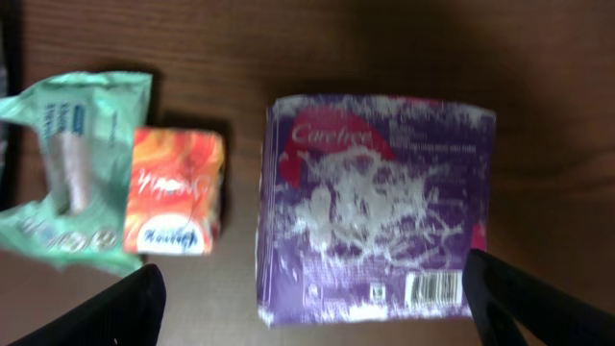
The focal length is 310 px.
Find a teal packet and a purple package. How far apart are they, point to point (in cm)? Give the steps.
Teal packet: at (82, 109), depth ≈ 17.1 cm
Purple package: at (377, 160), depth ≈ 15.9 cm
Gap across the image ≈ 16.3 cm
Depth gap = 17.1 - 15.9 = 1.2 cm
Total distance = sqrt(gap across the image^2 + depth gap^2) = sqrt(16.3^2 + 1.2^2) = 16.3 cm
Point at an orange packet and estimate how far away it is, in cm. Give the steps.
Location: (171, 224)
Opposite edges: (170, 253), (177, 129)
Apparent size = sqrt((177 - 170)^2 + (253 - 129)^2) = 124 px
Physical size ≈ 7.2 cm
Depth = focal length * physical size / apparent size = 310 * 7.2 / 124 = 18.0 cm
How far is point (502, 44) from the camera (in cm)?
23.3
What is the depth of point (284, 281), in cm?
16.0
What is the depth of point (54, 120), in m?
0.16
